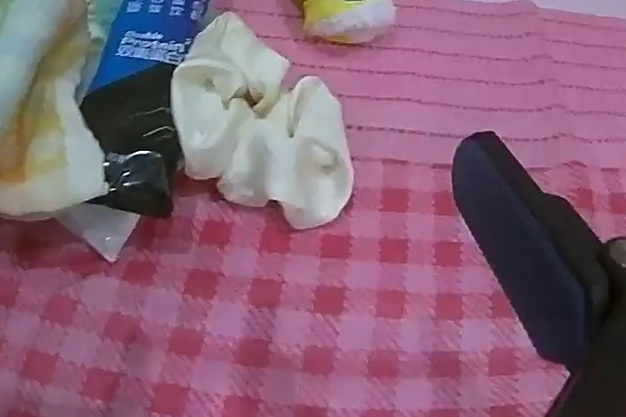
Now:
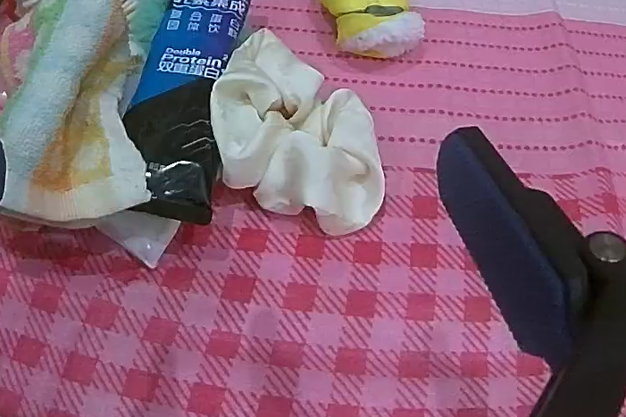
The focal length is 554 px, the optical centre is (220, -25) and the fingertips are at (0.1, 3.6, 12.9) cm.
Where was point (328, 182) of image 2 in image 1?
[294, 174]
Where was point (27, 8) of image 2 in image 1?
out of view
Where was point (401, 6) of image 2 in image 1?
out of view
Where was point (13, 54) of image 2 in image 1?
out of view
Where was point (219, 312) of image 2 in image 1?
[181, 308]
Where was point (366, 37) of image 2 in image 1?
[335, 22]
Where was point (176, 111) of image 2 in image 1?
[136, 97]
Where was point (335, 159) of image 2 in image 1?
[302, 149]
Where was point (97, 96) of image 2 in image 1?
[54, 81]
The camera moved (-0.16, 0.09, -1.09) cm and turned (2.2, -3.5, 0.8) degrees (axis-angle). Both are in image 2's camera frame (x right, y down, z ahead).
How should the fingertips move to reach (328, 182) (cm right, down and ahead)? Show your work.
Match in image 1: (294, 174)
Lens distortion: too large to triangulate
Depth by eye ≈ 21.4 cm
Right of the camera ≈ 4.4 cm
Down from the camera ≈ 8.6 cm
Offset = (right, down, depth) - fingertips = (4.4, 8.6, 21.4) - (0.1, 3.6, 12.9) = (4.3, 5.0, 8.5) cm
Would the fingertips close on that exact spot? no
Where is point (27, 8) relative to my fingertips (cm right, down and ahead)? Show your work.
Match in image 1: out of view, so can't triangulate
Depth by eye ≈ 32.5 cm
Right of the camera ≈ -11.9 cm
Down from the camera ≈ 2.1 cm
Offset = (right, down, depth) - fingertips = (-11.9, 2.1, 32.5) - (0.1, 3.6, 12.9) = (-12.0, -1.5, 19.6) cm
Would the fingertips close on that exact spot? no
